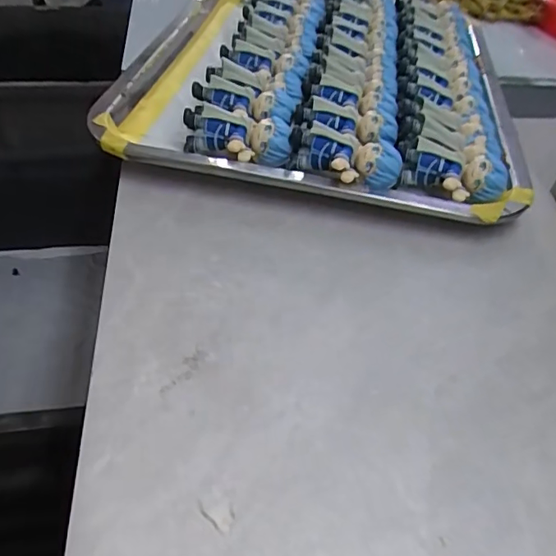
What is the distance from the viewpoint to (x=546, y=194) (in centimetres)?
32.6

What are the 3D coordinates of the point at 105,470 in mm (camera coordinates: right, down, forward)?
(-59, 66, 178)

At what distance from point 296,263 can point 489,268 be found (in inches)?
4.08

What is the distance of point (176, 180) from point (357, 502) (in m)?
0.195

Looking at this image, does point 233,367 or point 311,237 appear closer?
point 233,367

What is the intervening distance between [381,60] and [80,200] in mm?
524

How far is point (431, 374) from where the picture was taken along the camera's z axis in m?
0.218

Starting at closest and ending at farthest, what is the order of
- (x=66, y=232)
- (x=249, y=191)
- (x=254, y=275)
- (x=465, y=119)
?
(x=254, y=275)
(x=249, y=191)
(x=465, y=119)
(x=66, y=232)

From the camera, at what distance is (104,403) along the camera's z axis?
19.5 centimetres

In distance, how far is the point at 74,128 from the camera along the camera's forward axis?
0.702 meters

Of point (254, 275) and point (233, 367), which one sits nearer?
point (233, 367)

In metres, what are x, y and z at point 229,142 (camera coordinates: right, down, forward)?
(-0.027, -0.076, 0.288)

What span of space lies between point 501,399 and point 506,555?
6.2 cm

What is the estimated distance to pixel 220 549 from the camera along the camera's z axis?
163mm

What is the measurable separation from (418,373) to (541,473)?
0.057 metres

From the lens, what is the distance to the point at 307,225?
0.280 m

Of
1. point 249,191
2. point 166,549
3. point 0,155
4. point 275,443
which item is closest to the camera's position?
point 166,549

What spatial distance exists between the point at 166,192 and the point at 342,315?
0.125 meters

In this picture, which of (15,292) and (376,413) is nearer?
(376,413)

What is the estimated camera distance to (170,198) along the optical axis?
0.287m

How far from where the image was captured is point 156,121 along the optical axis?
338mm

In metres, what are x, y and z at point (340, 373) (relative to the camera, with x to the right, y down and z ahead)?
(0.026, 0.040, 0.214)

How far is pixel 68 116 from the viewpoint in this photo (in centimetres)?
69.7
